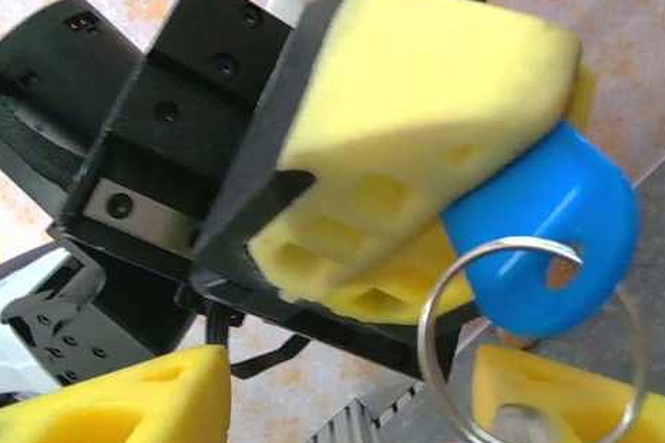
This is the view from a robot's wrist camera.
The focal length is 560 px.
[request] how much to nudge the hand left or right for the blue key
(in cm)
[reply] Approximately 2.3 cm to the right.
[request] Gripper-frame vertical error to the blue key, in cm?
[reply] A correction of 4.2 cm up.
